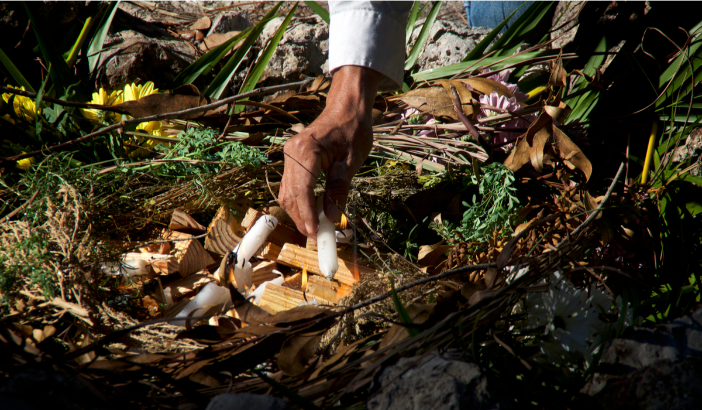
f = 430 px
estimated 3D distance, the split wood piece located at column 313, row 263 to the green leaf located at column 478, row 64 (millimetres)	331
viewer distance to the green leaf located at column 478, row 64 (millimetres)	530
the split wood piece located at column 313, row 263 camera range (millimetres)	371
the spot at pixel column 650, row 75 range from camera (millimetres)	417
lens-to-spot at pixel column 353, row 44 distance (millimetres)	387
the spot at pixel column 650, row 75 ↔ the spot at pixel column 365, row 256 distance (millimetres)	324
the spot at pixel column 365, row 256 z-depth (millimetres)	378
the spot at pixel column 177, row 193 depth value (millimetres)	386
